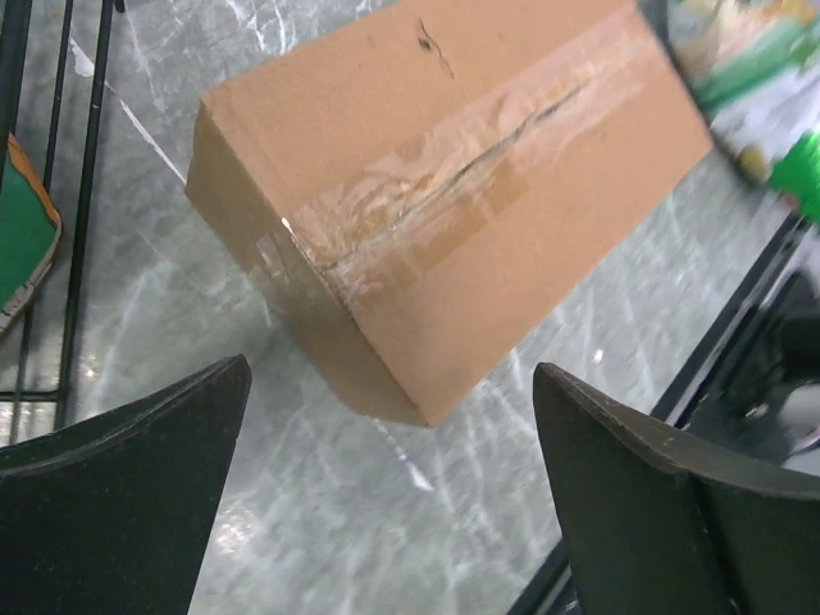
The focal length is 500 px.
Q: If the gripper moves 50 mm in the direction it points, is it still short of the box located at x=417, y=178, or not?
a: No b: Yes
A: b
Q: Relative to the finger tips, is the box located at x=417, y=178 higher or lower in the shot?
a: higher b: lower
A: a
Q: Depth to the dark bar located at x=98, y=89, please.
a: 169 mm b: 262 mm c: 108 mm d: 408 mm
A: b
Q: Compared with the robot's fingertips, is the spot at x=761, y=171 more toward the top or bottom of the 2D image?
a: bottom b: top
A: b
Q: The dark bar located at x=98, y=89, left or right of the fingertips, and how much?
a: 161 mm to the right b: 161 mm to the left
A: b
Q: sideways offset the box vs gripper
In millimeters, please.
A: 8 mm to the right.
